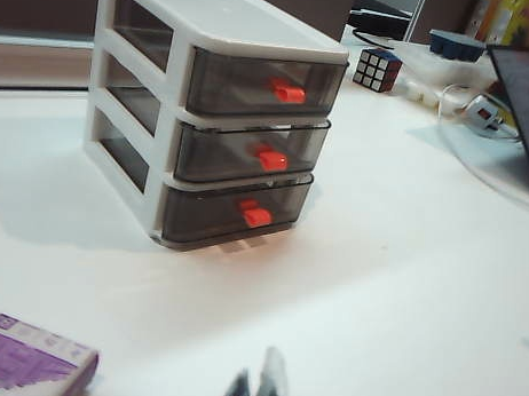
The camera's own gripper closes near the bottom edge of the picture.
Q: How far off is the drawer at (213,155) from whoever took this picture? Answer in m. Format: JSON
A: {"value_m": 0.353}
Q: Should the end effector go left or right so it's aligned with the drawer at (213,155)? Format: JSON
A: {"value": "left"}
